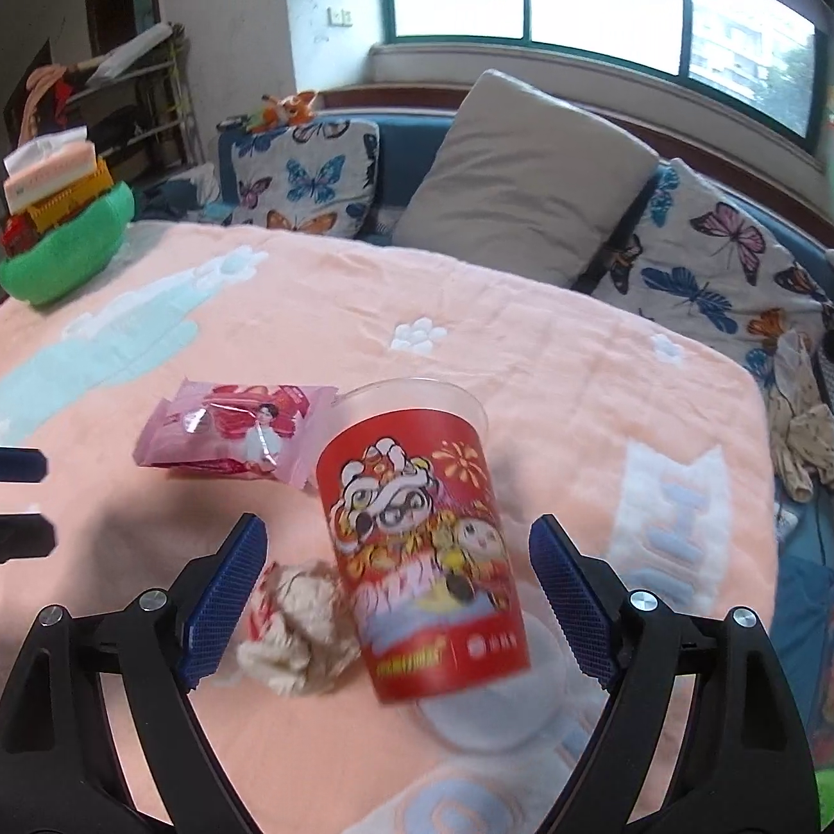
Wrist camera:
The direction the green basket at (x=75, y=250) must move sideways to be horizontally centred in the image is right.
Compared with the red paper cup, the green basket at (x=75, y=250) sits to the left in the photo.
the depth move for the red paper cup to reach the green basket at (x=75, y=250), relative to the camera, is farther
